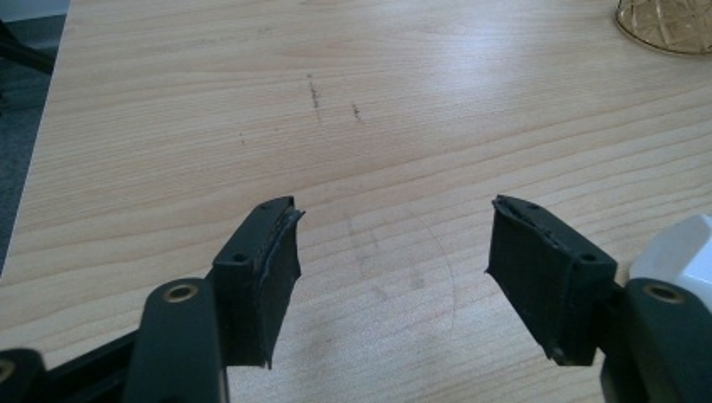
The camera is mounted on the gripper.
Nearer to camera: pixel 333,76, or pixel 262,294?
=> Pixel 262,294
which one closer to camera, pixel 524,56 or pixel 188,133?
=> Pixel 188,133
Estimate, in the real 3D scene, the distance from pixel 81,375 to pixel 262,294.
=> 0.032 metres
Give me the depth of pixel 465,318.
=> 0.143 metres
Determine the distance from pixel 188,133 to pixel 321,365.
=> 0.139 metres
